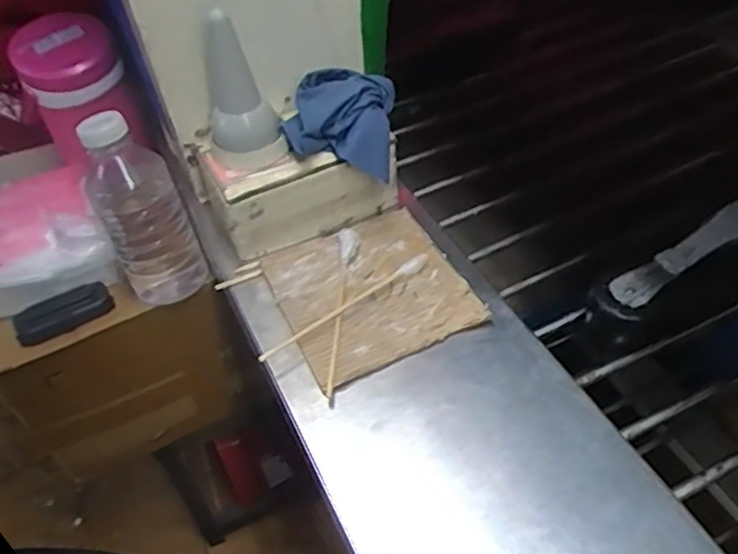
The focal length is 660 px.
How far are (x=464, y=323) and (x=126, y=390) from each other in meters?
0.483

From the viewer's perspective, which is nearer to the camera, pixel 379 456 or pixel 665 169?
pixel 379 456

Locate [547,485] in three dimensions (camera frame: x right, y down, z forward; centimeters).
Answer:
(14.2, 16.5, 52.5)

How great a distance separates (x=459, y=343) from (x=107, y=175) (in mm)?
398

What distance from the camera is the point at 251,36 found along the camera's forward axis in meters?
0.748

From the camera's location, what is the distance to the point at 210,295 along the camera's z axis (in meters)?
0.820

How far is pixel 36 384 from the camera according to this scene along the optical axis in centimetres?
79.2

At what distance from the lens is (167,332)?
0.820m

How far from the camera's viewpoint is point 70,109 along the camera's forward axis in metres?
0.804

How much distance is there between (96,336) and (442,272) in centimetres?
41.4

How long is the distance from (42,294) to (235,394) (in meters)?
0.332

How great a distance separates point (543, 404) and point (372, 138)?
0.307 meters

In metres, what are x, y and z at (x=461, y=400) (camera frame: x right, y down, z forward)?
(0.082, 0.109, 0.587)

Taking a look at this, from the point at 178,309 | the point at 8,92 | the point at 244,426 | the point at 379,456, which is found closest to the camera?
the point at 379,456

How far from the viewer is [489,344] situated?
2.034 feet

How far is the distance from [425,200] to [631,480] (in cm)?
43.1

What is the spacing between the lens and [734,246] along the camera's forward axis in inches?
25.88

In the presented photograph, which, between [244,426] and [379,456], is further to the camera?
[244,426]

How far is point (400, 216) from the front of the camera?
733mm

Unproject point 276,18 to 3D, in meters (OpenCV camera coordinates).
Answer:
(-0.103, -0.286, 0.733)

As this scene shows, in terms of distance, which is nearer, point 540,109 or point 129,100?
point 129,100

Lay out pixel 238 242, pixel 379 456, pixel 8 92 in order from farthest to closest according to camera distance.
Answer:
pixel 8 92, pixel 238 242, pixel 379 456

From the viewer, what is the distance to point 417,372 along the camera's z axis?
61.0 centimetres
